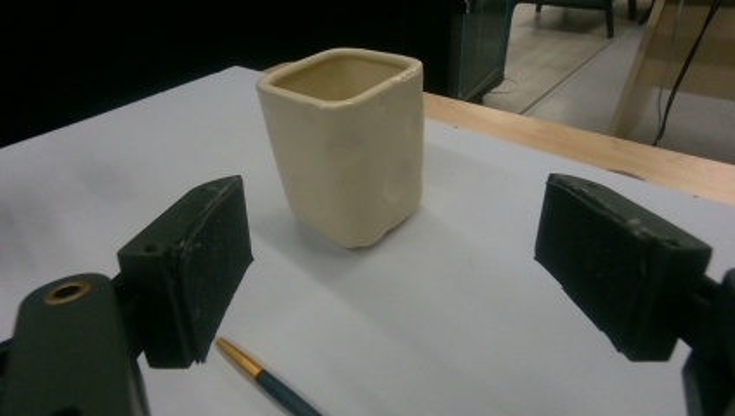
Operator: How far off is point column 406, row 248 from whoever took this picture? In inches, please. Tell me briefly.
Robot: Point column 406, row 248 is at a depth of 10.1 in.
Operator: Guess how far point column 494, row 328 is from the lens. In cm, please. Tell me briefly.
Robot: From where the picture was taken, point column 494, row 328 is about 20.3 cm away.
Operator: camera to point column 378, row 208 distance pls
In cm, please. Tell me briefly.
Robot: The camera sees point column 378, row 208 at a depth of 23.8 cm.
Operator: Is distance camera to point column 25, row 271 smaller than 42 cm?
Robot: yes
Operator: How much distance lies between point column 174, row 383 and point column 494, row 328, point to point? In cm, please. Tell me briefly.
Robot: Taking depth into account, point column 174, row 383 and point column 494, row 328 are 17.1 cm apart.
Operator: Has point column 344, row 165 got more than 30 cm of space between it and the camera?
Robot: no
